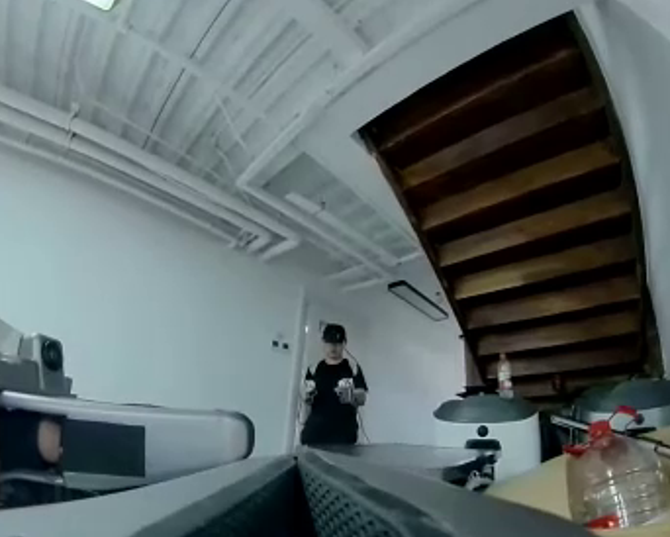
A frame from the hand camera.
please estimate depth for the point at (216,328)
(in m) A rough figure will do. About 2.1 m
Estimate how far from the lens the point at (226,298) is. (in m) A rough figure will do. About 2.3 m
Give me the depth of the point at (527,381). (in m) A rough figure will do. About 2.1 m
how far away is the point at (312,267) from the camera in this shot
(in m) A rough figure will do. About 3.1 m
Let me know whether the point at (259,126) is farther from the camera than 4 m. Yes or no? No
